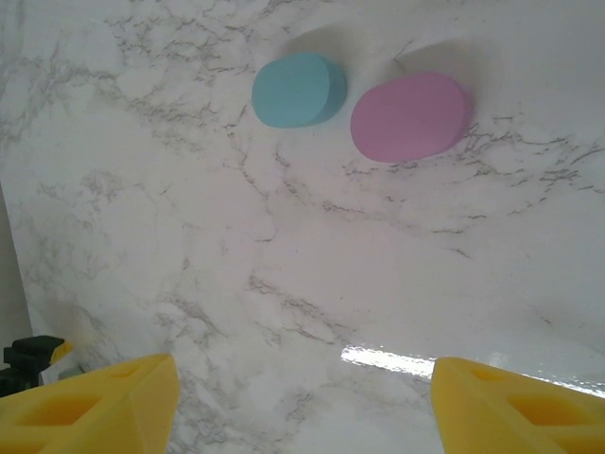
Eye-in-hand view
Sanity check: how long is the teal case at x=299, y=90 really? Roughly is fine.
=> 6 centimeters
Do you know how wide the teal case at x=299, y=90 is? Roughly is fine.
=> 4 centimeters
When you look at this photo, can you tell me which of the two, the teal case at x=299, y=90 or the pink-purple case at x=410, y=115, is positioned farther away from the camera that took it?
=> the teal case
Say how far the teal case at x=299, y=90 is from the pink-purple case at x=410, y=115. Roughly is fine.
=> 7 centimeters
